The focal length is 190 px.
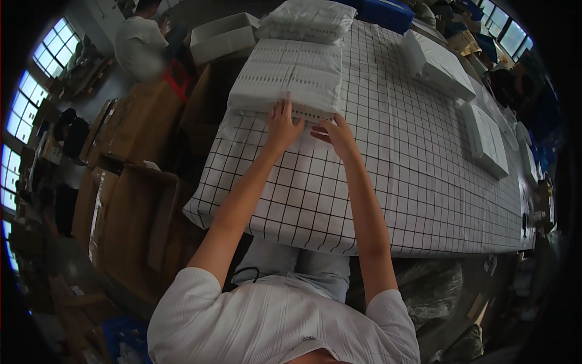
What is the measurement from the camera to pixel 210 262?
27.2 centimetres

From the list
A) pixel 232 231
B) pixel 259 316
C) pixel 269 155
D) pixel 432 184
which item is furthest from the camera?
pixel 432 184

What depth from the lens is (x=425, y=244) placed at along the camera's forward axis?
421 mm

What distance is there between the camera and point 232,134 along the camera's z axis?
51.7 cm

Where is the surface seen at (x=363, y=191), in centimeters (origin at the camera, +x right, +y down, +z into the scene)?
(15.6, 0.8, 34.9)

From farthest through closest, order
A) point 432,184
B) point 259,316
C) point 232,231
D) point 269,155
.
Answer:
point 432,184, point 269,155, point 232,231, point 259,316

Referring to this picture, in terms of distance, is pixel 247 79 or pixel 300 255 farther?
pixel 300 255

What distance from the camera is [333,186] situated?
18.78 inches

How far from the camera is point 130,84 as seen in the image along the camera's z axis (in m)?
0.746

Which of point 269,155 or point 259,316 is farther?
point 269,155

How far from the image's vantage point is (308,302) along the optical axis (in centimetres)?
27.3

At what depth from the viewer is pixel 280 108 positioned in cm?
43.8

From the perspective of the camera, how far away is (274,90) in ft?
1.532

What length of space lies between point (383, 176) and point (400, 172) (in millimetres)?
65

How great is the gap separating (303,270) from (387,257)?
28.8cm

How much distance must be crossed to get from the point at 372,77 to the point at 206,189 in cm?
69.6

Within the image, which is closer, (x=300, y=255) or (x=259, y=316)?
(x=259, y=316)

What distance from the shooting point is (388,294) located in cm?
24.4

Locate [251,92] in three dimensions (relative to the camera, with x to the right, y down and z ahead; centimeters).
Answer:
(-9.7, -26.8, 46.8)

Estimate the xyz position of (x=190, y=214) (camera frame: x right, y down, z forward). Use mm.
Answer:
(-281, 78, 494)

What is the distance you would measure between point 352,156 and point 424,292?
0.632 m

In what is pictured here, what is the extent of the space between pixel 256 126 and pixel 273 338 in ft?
1.678

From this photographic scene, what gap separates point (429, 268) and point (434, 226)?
210mm
